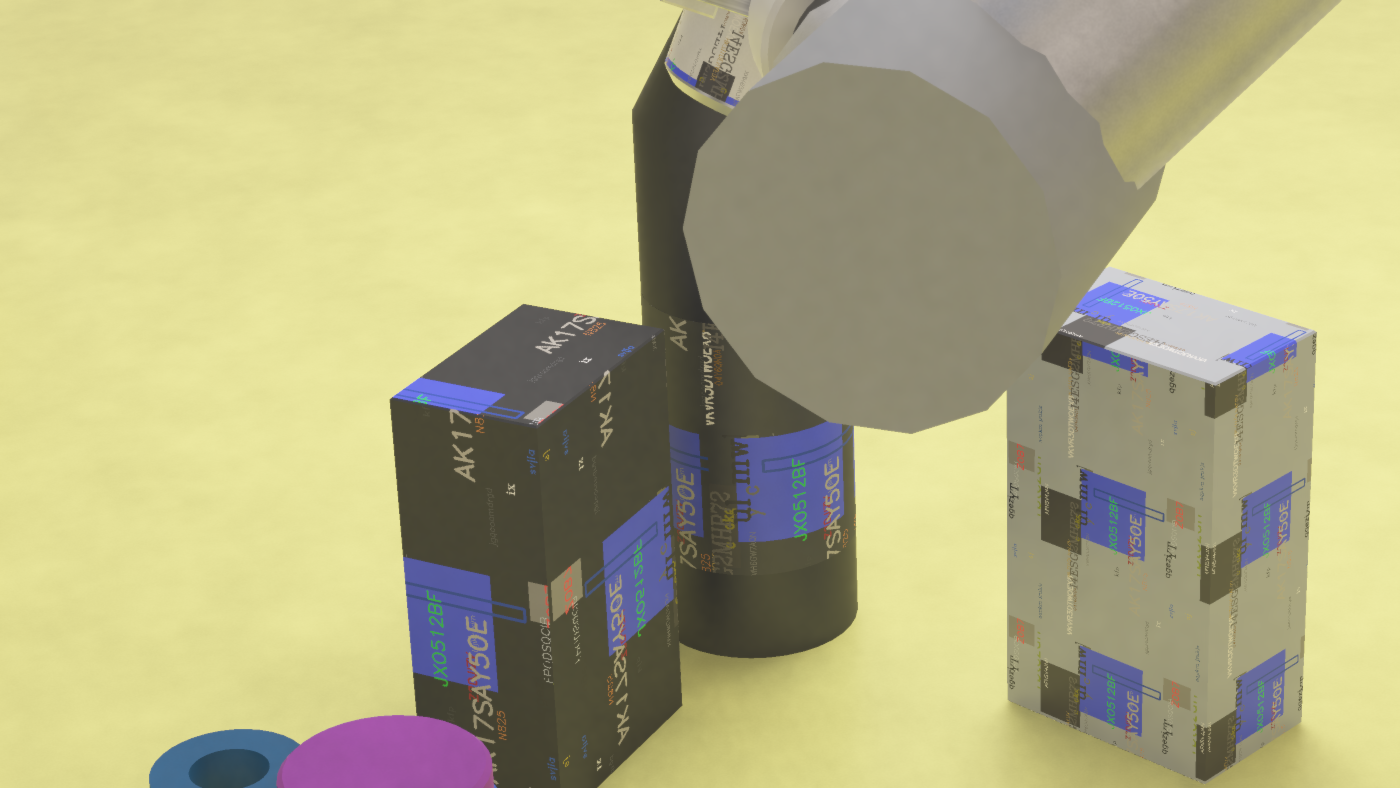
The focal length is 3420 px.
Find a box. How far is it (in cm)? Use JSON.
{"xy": [1162, 524], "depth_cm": 131.8}
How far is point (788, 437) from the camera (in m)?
1.415
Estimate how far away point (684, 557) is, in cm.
144.9
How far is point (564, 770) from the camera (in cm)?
133.6
